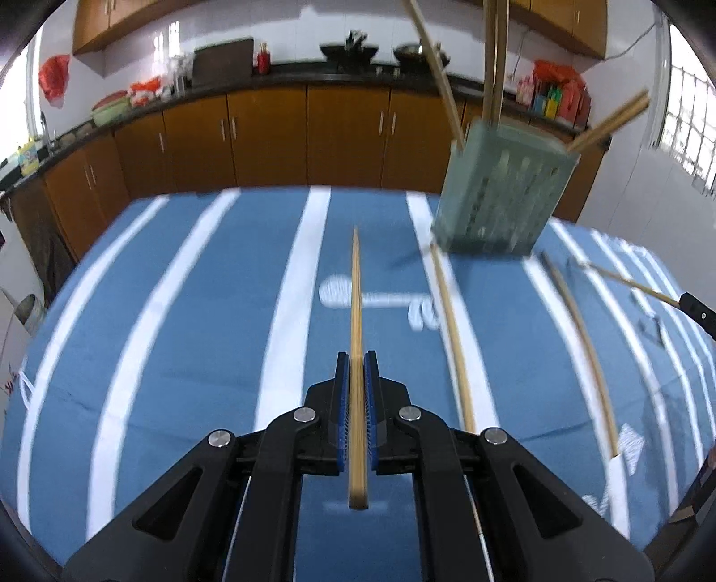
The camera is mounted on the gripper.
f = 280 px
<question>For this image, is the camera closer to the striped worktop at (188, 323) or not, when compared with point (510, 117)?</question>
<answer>Yes.</answer>
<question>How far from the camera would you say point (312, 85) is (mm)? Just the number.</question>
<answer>986</answer>
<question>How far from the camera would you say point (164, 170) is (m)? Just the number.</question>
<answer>1.153</answer>
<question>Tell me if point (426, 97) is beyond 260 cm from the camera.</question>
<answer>No.</answer>
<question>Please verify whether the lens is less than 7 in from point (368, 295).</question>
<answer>No.</answer>
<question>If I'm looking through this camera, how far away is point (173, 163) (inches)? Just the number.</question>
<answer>44.9</answer>
